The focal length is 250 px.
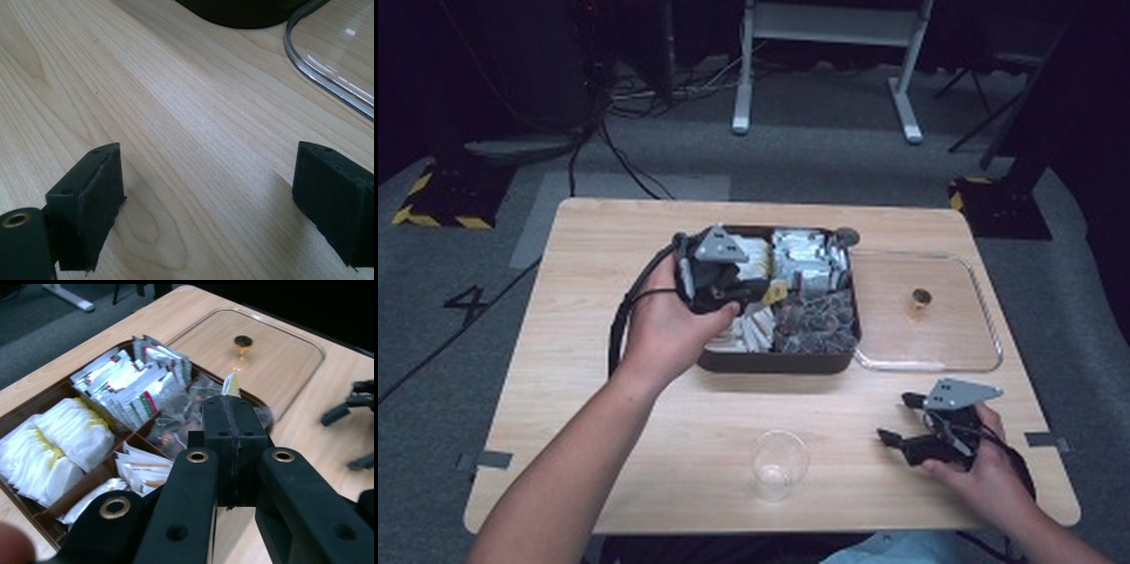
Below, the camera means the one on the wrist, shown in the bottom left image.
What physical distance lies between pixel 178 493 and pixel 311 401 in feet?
1.246

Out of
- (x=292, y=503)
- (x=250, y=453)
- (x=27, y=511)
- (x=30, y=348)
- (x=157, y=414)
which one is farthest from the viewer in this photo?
(x=30, y=348)

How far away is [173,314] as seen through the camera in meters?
0.537

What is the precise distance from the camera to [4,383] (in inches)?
56.84

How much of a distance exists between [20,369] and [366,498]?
69.90 inches

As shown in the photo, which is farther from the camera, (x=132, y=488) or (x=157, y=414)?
(x=157, y=414)

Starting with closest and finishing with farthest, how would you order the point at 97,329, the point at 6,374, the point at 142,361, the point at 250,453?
the point at 250,453
the point at 142,361
the point at 6,374
the point at 97,329

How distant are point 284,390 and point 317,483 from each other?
362mm

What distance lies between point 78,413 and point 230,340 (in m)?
0.300

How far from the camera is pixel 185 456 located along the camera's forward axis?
0.263 feet

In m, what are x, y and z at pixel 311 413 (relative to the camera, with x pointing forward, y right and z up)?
(0.370, 0.189, 0.017)

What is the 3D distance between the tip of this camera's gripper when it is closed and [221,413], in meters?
0.007

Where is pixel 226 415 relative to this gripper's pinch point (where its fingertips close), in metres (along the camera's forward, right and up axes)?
(0.003, 0.004, -0.001)

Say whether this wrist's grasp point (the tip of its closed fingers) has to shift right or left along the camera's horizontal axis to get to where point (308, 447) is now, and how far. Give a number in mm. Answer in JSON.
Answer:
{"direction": "right", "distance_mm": 155}

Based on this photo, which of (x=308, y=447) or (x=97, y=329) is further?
(x=97, y=329)

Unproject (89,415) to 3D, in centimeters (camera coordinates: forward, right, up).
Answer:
(33.7, -12.5, 1.1)

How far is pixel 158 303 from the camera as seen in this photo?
565 mm

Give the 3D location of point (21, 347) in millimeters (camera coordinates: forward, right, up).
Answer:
(1623, -1004, 467)

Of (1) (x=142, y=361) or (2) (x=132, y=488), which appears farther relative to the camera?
(1) (x=142, y=361)

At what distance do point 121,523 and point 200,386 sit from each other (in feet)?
0.913

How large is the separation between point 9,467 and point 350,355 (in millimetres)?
546

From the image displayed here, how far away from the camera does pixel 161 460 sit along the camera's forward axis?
0.270 m

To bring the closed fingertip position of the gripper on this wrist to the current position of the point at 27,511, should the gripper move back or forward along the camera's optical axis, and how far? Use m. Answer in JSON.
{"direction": "forward", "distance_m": 0.142}

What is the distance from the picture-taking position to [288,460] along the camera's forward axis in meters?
0.075

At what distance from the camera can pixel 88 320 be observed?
178.2 cm

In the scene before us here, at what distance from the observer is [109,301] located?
192.3 centimetres

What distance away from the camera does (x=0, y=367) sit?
4.980ft
